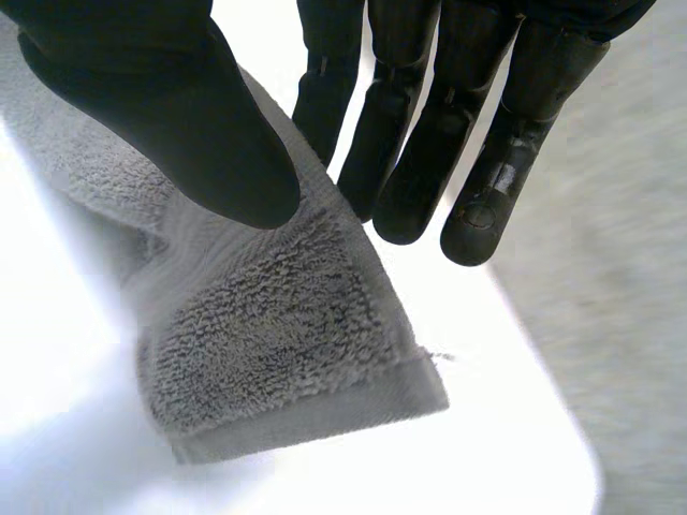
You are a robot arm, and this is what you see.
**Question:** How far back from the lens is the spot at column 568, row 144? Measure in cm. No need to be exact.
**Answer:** 60

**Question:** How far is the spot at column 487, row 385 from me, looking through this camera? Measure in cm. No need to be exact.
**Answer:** 57

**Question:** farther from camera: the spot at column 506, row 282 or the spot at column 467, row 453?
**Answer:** spot at column 506, row 282

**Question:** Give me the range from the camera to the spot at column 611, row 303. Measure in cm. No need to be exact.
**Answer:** 59

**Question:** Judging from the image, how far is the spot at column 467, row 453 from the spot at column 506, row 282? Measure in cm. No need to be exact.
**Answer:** 29

